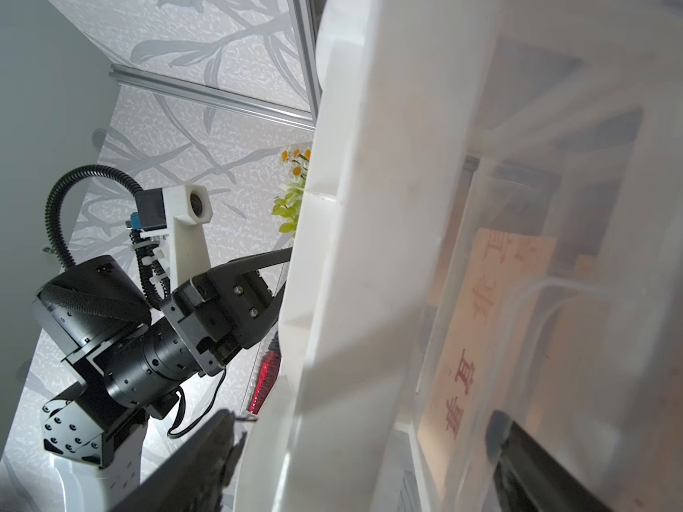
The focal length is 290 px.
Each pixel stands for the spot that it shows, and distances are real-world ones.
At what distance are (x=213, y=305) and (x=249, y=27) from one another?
1.718ft

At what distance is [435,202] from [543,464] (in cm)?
6.4

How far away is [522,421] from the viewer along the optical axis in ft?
0.34

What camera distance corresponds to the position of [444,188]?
68 mm

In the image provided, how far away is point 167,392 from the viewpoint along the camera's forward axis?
0.27 metres

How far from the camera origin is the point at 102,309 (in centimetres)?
24.4

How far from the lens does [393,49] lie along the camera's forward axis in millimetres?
60

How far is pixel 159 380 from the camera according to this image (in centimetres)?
25.2

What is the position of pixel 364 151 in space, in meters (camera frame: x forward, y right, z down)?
(0.070, 0.006, -0.024)

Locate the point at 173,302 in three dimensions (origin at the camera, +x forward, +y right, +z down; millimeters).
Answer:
(211, -118, 31)

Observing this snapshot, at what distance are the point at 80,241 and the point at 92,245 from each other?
3.1 cm

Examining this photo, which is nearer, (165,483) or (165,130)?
(165,483)

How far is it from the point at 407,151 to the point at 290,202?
31.6 centimetres

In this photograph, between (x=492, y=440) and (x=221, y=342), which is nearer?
(x=492, y=440)

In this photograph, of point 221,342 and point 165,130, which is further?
point 165,130

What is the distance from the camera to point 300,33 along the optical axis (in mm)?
462

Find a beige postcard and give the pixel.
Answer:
(488,332)

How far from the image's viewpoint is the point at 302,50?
49.1 cm
